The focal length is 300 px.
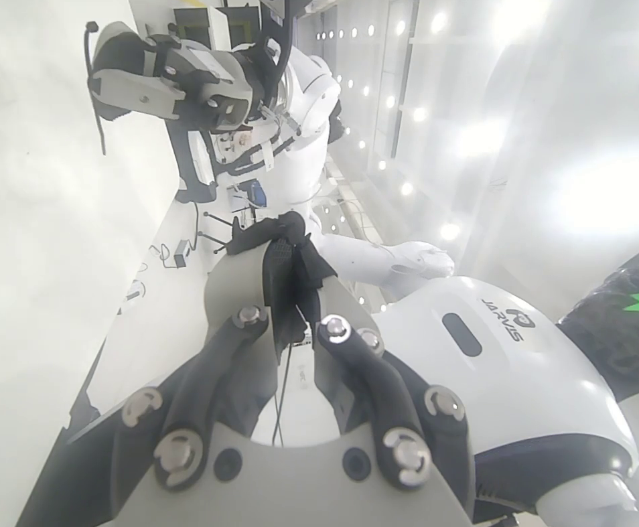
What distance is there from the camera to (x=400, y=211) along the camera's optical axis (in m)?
6.026

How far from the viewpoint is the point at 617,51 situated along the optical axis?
303.1cm

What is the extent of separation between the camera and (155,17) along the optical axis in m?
2.279

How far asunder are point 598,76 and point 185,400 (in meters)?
4.681

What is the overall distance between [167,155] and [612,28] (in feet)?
14.791

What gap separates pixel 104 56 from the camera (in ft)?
0.647

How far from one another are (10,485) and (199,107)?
0.349 m

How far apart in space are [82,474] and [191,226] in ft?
8.961

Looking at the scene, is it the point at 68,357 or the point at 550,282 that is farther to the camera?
the point at 550,282

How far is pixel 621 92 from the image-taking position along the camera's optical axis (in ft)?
10.020

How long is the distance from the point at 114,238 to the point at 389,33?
23.406ft

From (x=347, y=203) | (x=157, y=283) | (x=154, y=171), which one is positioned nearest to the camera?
(x=154, y=171)

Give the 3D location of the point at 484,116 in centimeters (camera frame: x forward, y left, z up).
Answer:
(432.5, -232.4, 210.1)

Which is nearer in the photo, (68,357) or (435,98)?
(68,357)

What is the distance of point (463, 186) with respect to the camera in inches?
187.89

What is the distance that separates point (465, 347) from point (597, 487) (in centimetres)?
17.1

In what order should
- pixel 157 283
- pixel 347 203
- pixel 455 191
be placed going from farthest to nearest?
pixel 347 203
pixel 455 191
pixel 157 283

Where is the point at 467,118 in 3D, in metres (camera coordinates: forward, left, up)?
(4.553, -2.205, 2.200)

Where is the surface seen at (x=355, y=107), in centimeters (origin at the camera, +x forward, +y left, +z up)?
(662.4, -77.8, 352.7)

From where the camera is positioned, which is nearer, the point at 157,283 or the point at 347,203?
the point at 157,283

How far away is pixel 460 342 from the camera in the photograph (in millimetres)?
412

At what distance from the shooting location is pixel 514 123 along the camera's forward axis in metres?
3.980

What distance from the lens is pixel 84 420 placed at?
0.742 metres
